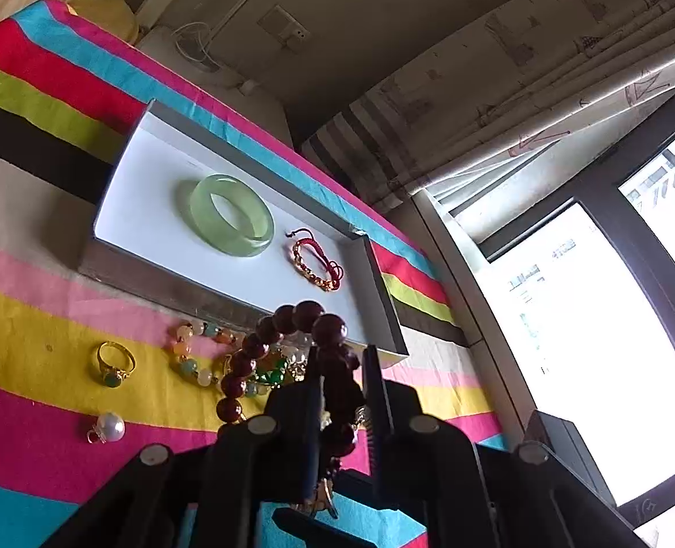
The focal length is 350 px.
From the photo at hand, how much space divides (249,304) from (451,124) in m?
0.84

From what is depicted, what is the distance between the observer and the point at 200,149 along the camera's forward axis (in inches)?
11.48

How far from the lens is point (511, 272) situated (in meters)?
1.06

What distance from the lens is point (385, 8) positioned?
88.7cm

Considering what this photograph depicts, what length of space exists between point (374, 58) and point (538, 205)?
2.411 ft

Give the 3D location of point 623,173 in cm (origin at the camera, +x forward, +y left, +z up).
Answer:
(82.7, -91.7, 32.1)

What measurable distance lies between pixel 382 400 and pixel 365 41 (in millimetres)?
1190

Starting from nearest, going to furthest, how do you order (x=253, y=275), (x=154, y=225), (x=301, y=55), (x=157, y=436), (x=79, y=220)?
(x=157, y=436), (x=79, y=220), (x=154, y=225), (x=253, y=275), (x=301, y=55)

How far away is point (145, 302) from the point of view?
18.7 centimetres

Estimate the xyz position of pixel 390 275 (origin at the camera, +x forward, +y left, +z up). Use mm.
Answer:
(511, -77, -2)

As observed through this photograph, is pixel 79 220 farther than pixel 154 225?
No

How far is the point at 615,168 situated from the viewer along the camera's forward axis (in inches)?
33.44

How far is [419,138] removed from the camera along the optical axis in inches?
35.45

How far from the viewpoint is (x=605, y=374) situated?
29.98 inches

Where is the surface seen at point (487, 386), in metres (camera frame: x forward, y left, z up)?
(0.584, -0.273, -0.207)

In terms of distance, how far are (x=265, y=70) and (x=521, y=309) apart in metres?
1.11

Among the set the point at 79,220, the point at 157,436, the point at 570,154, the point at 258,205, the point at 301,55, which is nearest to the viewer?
the point at 157,436

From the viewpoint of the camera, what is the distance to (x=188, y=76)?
0.70 meters

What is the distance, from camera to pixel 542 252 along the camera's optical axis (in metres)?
1.00

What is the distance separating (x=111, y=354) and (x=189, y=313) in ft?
0.20

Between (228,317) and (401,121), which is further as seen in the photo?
(401,121)

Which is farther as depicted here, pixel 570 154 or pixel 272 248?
pixel 570 154

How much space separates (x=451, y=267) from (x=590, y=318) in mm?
533
